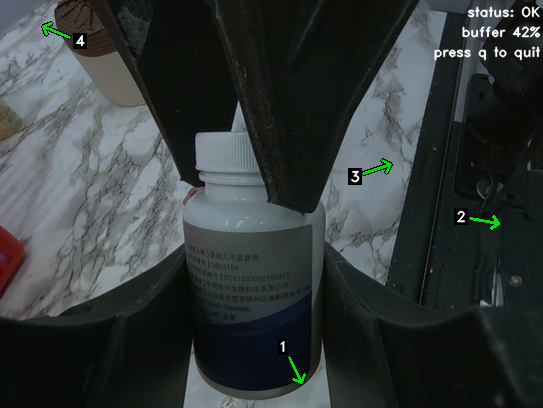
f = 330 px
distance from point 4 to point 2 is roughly 75.3 cm
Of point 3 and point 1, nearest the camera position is point 1.
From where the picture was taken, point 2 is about 34.1 cm away.
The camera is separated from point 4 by 57.4 cm.
